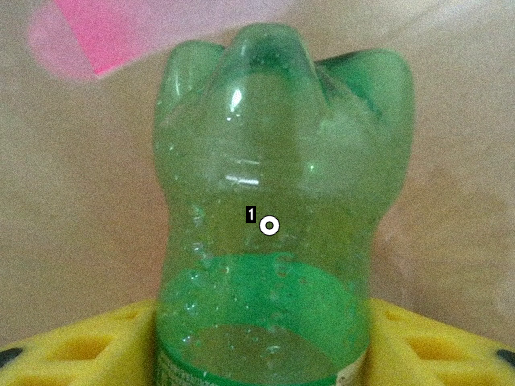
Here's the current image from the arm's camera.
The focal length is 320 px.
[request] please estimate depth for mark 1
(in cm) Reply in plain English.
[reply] I'd estimate 7 cm.
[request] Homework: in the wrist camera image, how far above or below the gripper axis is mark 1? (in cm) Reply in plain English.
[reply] Move 3 cm up.
